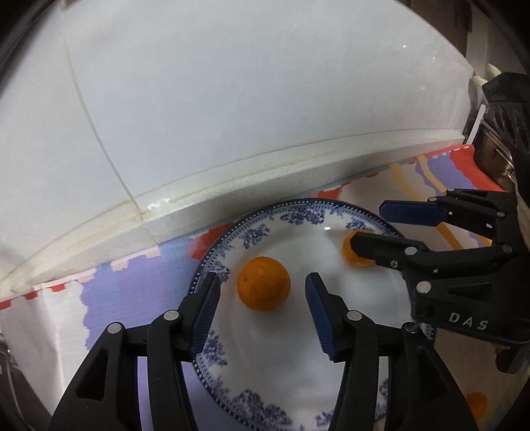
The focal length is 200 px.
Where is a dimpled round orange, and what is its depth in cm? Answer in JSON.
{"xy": [264, 281], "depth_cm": 13.4}
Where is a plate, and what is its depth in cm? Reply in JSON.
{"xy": [264, 365], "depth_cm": 12.3}
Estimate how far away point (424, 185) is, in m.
0.236
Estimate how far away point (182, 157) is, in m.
0.151
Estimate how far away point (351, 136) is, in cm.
20.3
